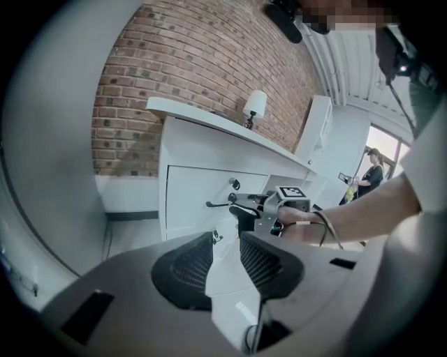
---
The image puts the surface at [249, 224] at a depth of 0.213 m.
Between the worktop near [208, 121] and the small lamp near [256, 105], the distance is 0.691 m.
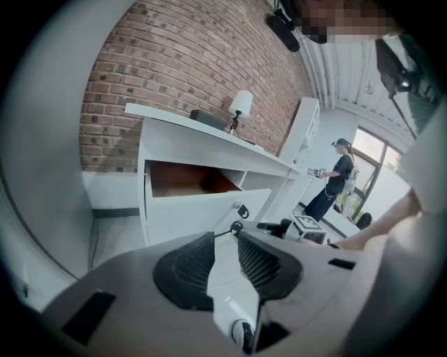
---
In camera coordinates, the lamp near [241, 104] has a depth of 0.626 m.
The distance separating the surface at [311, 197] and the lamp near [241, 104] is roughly 2.565 m.
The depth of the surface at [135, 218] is 0.638 m.
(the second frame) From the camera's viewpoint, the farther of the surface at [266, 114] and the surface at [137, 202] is the surface at [266, 114].
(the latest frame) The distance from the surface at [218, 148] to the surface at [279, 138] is 1.545 m.
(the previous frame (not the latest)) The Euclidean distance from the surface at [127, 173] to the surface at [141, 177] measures 0.088 m.
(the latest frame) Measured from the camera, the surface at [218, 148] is 0.257 m away.
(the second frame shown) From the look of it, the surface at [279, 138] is 1.429 m from the camera.
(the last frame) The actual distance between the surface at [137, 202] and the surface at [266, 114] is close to 1.482 m.
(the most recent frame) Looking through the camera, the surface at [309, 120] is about 1.183 m away.
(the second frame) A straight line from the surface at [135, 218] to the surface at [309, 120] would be 2.329 m long.
